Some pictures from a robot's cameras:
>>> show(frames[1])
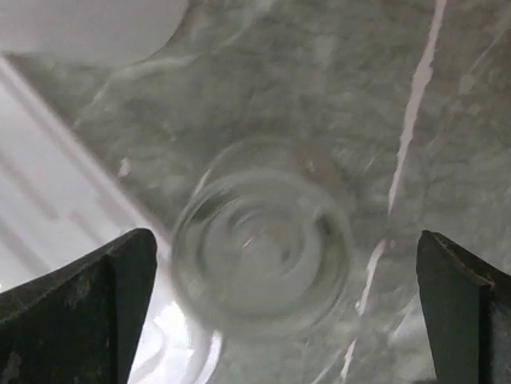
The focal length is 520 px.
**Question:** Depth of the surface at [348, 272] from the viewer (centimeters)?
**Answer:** 20.0 cm.

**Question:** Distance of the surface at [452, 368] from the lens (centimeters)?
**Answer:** 11.4 cm.

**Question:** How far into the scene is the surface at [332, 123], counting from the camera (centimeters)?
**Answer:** 19.1 cm.

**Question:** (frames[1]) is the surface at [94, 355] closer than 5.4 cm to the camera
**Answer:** No.

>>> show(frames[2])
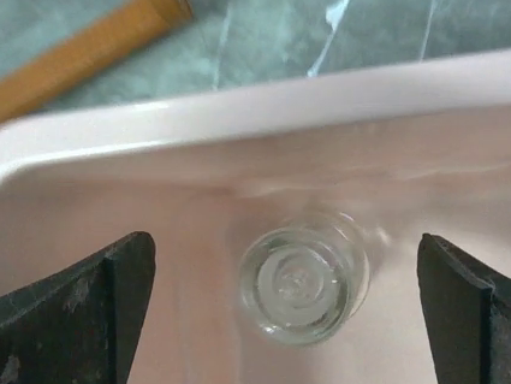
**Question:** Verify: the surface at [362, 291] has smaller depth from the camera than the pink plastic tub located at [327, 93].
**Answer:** No.

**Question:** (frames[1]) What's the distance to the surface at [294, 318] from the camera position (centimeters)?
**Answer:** 20.4 cm.

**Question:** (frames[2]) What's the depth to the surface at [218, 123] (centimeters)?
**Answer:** 11.7 cm.

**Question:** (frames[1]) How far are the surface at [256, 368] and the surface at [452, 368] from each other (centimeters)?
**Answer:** 11.0 cm.

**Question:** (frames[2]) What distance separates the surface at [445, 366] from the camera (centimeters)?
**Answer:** 11.7 cm.

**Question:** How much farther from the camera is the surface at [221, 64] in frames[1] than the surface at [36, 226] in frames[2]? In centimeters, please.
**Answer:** 4.4 cm.

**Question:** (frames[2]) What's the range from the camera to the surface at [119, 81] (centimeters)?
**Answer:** 28.2 cm.

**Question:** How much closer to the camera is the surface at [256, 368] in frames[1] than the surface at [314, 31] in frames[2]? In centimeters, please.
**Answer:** 4.6 cm.

